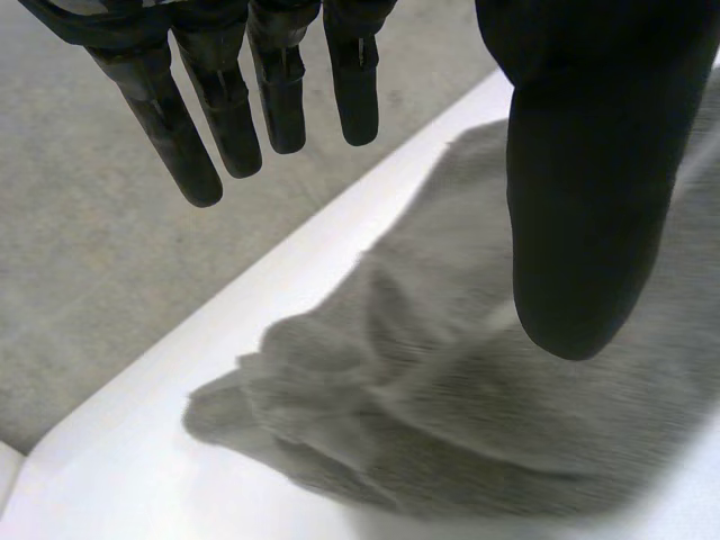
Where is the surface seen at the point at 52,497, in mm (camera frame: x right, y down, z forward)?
(-339, 246, 481)

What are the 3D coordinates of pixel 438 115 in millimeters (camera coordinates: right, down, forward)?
(138, -284, 790)

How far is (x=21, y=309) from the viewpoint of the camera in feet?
1.941

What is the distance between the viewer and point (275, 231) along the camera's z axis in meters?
0.715

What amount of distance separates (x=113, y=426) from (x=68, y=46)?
1.565 feet

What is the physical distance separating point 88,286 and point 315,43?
1.612 ft

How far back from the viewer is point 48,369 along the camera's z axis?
621 mm

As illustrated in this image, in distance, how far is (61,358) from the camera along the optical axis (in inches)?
24.61

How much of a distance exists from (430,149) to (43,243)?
56.2 centimetres

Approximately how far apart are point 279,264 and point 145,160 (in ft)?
0.774

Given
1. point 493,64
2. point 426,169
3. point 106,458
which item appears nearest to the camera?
point 106,458

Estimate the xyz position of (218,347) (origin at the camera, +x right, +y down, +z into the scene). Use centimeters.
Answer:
(-18.0, 9.3, 55.7)

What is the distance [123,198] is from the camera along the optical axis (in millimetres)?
613

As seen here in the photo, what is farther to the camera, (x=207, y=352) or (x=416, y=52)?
(x=416, y=52)

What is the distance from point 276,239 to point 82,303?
0.956ft

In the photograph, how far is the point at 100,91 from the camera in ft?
1.881

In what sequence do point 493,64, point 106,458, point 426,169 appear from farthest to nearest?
point 493,64, point 426,169, point 106,458

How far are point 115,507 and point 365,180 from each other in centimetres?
54.4

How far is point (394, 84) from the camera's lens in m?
0.746

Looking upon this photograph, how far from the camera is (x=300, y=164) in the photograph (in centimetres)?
71.0

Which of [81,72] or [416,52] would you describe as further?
[416,52]

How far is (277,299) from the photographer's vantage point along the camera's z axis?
1.873 feet

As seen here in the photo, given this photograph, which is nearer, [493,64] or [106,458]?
[106,458]
